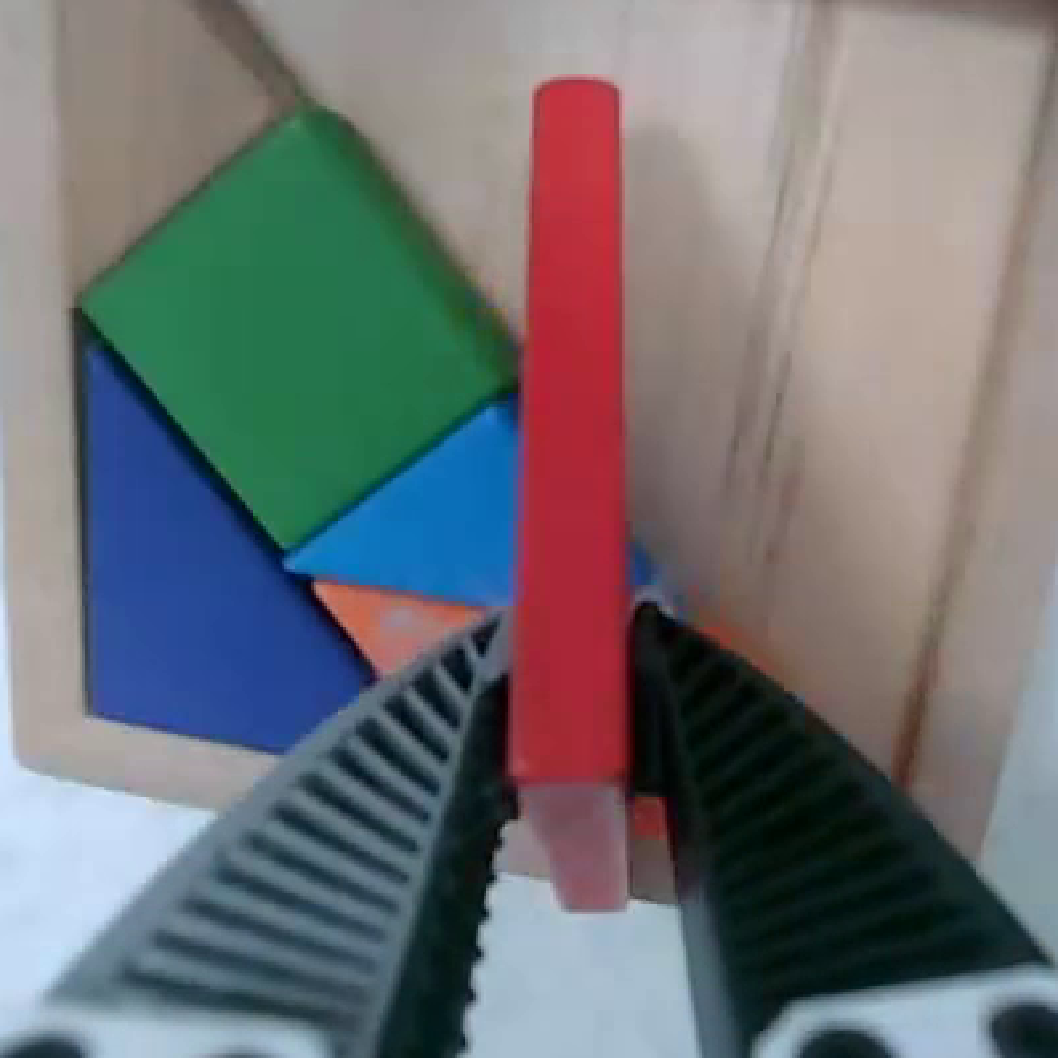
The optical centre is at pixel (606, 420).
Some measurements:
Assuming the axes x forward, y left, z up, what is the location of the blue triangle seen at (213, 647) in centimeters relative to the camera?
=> (14.7, 4.8, -2.8)
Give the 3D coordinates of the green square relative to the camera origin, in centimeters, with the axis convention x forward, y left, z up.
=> (13.2, 3.4, 1.2)
